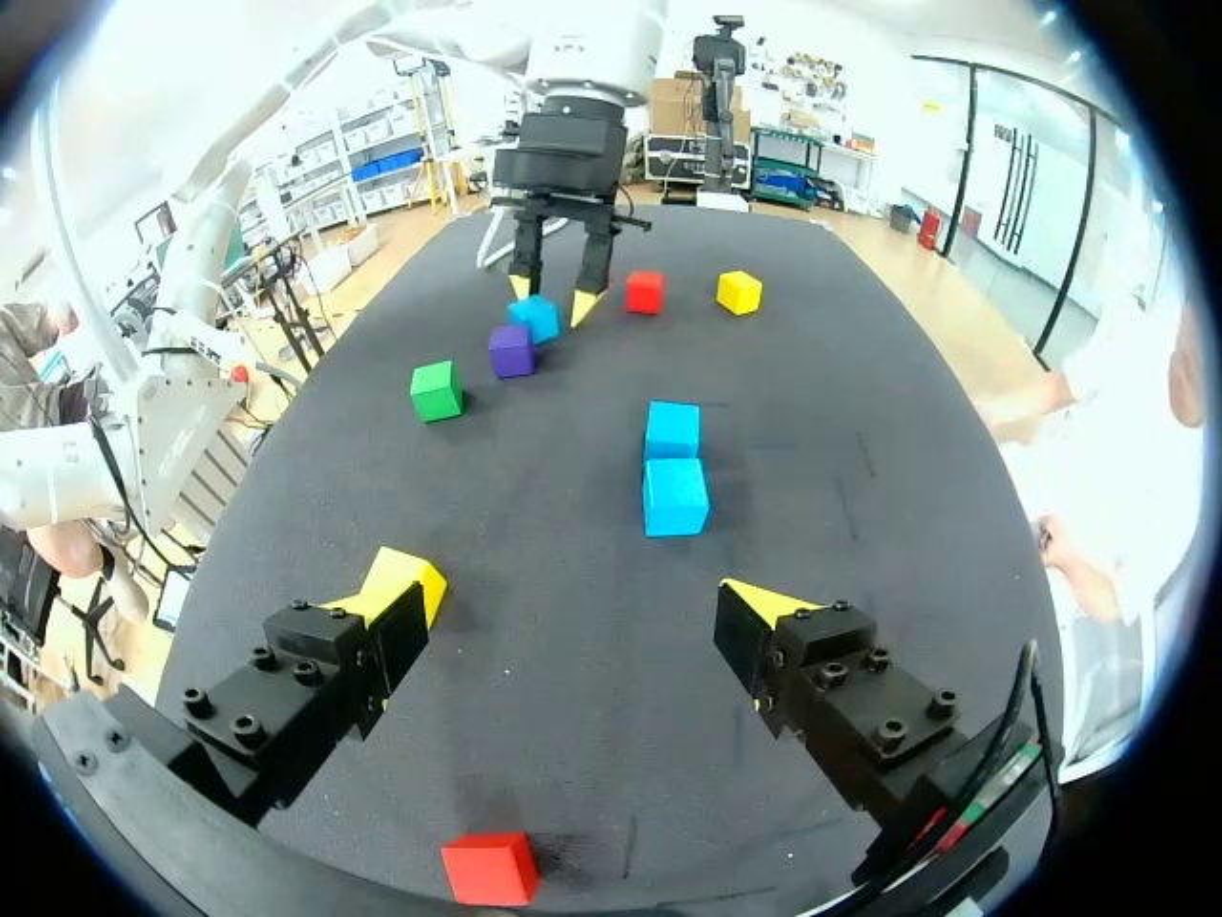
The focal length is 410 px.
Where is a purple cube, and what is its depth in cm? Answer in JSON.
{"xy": [510, 352], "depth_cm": 29.1}
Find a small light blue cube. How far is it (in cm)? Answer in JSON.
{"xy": [673, 491], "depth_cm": 19.6}
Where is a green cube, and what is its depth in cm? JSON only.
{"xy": [434, 383], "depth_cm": 26.5}
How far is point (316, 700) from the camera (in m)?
0.047
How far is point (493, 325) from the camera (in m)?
0.361
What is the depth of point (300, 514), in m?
0.232
